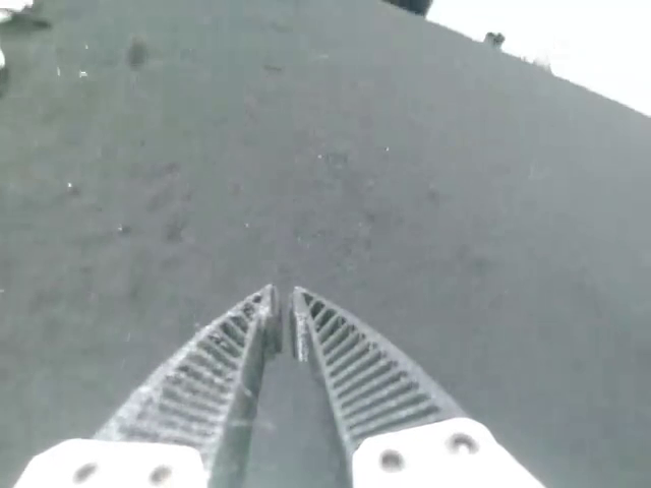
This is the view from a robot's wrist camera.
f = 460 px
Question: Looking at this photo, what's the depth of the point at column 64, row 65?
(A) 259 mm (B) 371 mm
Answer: A

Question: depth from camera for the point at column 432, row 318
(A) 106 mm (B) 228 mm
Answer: B

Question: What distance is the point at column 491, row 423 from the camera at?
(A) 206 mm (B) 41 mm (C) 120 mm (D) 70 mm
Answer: A

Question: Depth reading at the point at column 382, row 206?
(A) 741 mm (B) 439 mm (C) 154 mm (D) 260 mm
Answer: D

